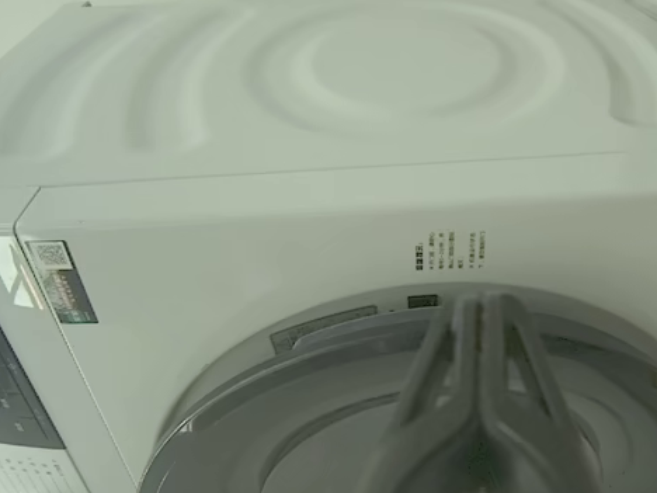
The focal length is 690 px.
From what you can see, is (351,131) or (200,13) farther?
(200,13)

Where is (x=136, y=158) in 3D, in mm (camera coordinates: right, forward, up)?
(-122, 491, 58)

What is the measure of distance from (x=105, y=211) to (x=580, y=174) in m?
0.290

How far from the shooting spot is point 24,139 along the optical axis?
0.532m

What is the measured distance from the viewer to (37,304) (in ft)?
1.570

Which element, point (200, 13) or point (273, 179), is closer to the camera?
point (273, 179)

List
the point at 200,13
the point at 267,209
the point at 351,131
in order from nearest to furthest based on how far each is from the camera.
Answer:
the point at 267,209 < the point at 351,131 < the point at 200,13

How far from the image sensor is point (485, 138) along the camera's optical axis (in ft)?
1.540

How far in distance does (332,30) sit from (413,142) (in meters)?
0.229

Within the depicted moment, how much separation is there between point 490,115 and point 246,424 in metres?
0.272

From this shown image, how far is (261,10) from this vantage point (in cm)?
70.4

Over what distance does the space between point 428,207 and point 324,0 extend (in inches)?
15.14

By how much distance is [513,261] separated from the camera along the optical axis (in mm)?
441

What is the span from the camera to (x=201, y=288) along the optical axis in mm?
466

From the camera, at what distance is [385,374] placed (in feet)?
1.481

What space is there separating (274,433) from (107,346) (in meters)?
0.122

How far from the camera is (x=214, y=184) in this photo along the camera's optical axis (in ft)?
1.486

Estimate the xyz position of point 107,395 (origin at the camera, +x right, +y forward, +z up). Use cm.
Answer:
(-14.8, 52.6, -10.2)

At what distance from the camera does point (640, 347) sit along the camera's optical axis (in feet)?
1.513

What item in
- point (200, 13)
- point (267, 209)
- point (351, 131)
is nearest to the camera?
point (267, 209)

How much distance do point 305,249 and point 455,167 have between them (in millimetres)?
107

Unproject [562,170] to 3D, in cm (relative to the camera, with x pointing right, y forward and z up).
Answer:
(14.9, 43.0, 4.9)
